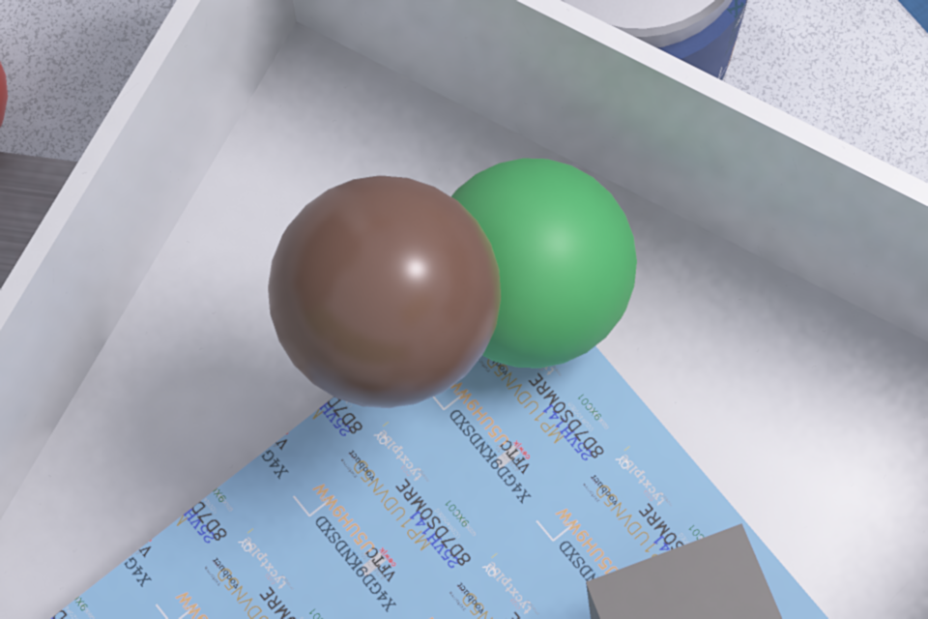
the ball at (384,291), width
Use inches. Answer in JSON.
=> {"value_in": 2.7}
Tell me the distance from the viewpoint to the ball at (384,291). Use inches. Answer in JSON.
=> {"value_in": 28.8}
